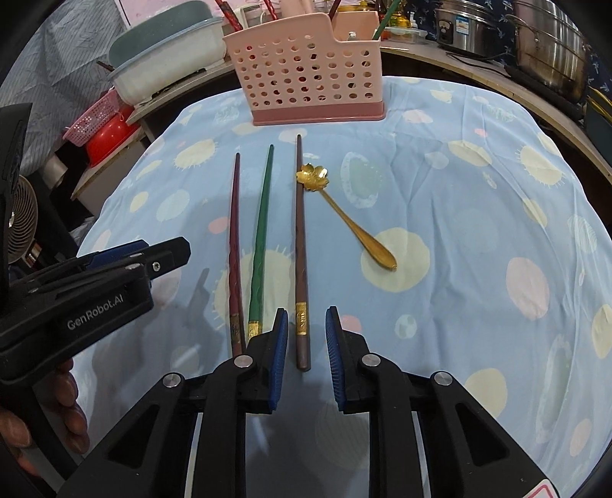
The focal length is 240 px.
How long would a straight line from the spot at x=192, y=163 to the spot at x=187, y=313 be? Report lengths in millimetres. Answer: ~213 millimetres
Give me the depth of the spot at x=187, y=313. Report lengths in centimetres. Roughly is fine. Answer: ~15 centimetres
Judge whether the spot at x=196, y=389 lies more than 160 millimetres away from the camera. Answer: no
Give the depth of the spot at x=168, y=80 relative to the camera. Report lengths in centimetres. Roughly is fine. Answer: ~50 centimetres
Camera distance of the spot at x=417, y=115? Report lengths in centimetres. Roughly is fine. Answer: ~25 centimetres
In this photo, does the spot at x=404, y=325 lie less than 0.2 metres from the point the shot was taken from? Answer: yes
